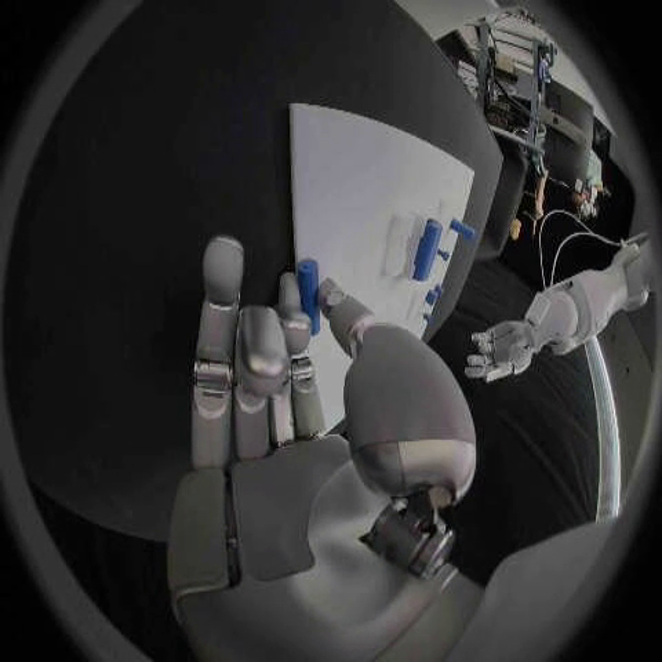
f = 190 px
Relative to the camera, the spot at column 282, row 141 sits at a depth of 8.2 cm.
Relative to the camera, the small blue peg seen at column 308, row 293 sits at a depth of 12.8 cm.
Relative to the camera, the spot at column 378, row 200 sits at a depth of 14.1 cm.
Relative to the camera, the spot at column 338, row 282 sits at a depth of 16.1 cm.
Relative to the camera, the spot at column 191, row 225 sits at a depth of 7.6 cm.
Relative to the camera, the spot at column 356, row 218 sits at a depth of 13.8 cm.
